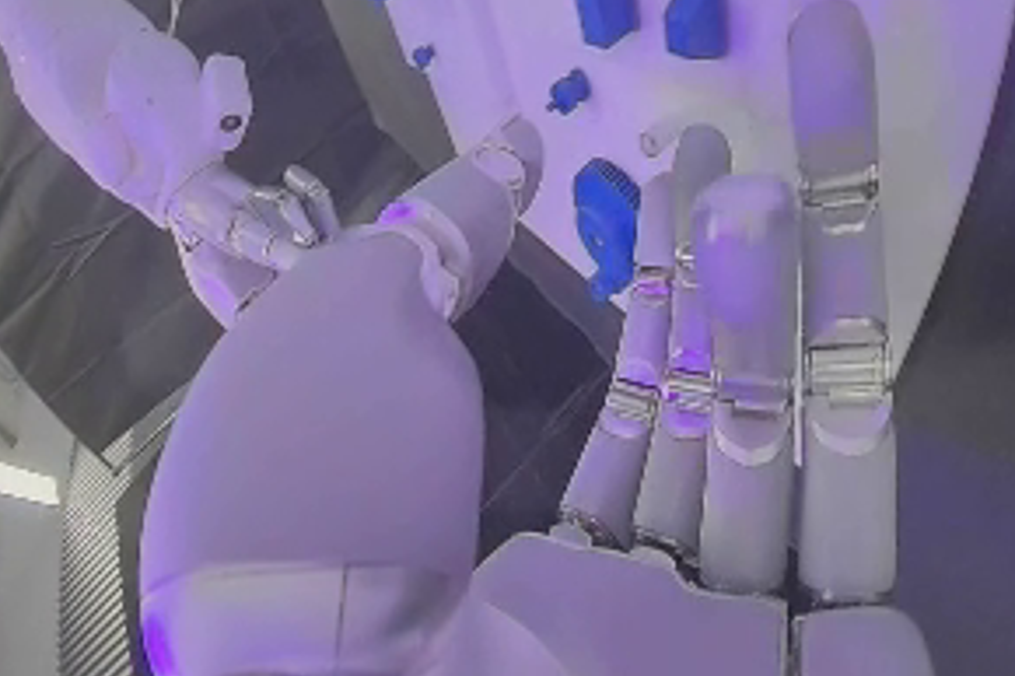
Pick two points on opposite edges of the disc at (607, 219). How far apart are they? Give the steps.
Physical size ≈ 6.2 cm
Edges: (607, 162), (607, 295)
Size in pixels = 295 - 162 = 133 px
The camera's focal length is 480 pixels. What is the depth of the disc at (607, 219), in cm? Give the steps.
Distance = focal length × physical size / size in pixels = 480 × 6.2 / 133 = 22.4 cm
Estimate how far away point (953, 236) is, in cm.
9.8
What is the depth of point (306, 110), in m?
1.038
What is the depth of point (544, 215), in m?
0.321
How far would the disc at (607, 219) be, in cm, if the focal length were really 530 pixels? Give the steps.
Distance = focal length × physical size / size in pixels = 530 × 6.2 / 133 = 24.7 cm
